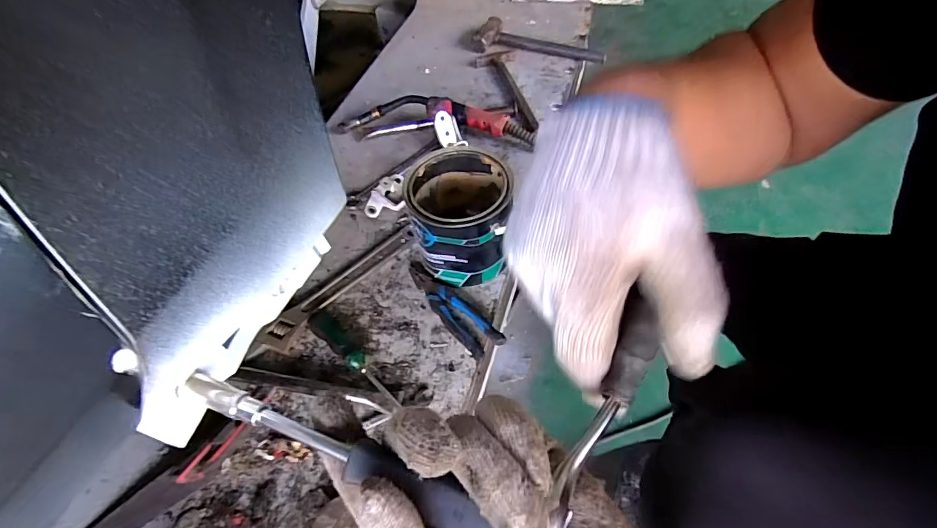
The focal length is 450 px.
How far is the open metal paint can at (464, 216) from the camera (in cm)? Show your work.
Edge pixels: (458, 145), (457, 287)
Physical span across the view ≈ 22.1 cm
Span in pixels = sqrt((458 - 457)^2 + (287 - 145)^2) = 142 px
Distance from the camera = focal length * physical span / span in pixels = 450 * 22.1 / 142 = 70.0 cm
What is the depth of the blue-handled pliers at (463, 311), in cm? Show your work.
Edge pixels: (412, 260), (495, 344)
Physical span across the view ≈ 18.0 cm
Span in pixels = sqrt((495 - 412)^2 + (344 - 260)^2) = 118 px
Distance from the camera = focal length * physical span / span in pixels = 450 * 18.0 / 118 = 68.6 cm
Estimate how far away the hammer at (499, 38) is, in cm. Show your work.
Edge pixels: (470, 42), (605, 55)
Physical span across the view ≈ 33.1 cm
Span in pixels = sqrt((605 - 470)^2 + (55 - 42)^2) = 136 px
Distance from the camera = focal length * physical span / span in pixels = 450 * 33.1 / 136 = 109.5 cm
